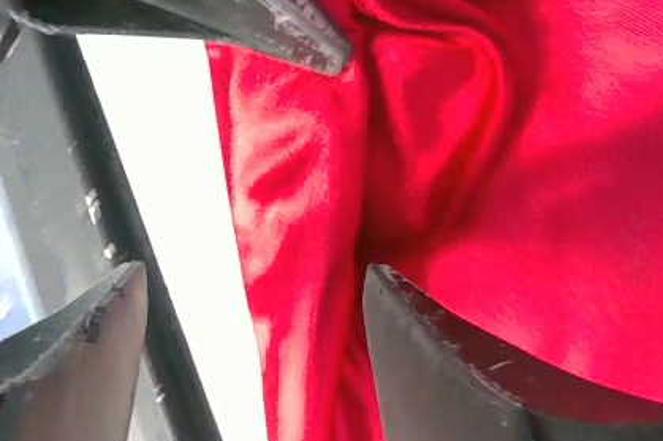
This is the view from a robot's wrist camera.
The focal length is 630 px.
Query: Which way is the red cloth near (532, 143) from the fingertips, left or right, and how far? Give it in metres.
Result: 0.069 right
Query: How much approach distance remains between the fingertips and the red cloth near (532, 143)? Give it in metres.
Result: 0.025
